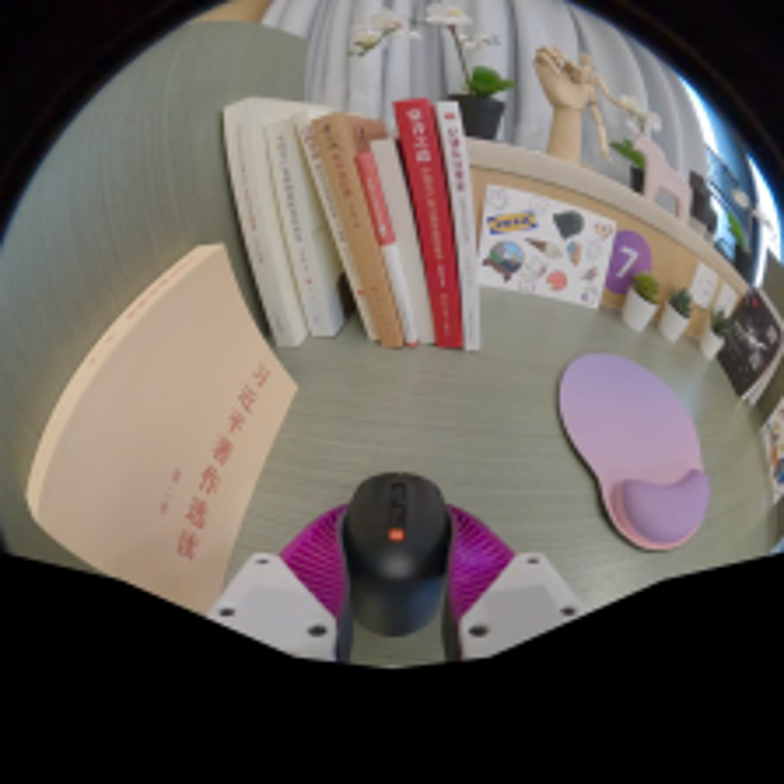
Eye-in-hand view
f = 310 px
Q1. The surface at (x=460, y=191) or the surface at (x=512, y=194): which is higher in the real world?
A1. surface at (x=460, y=191)

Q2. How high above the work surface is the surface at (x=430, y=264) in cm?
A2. 9.3

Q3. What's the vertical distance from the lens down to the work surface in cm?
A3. 20.7

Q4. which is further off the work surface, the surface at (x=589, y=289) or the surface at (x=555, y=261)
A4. surface at (x=555, y=261)

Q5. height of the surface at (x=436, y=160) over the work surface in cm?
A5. 18.8

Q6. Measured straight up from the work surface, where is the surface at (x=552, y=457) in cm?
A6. 0.0

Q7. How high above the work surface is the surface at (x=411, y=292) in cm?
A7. 6.4

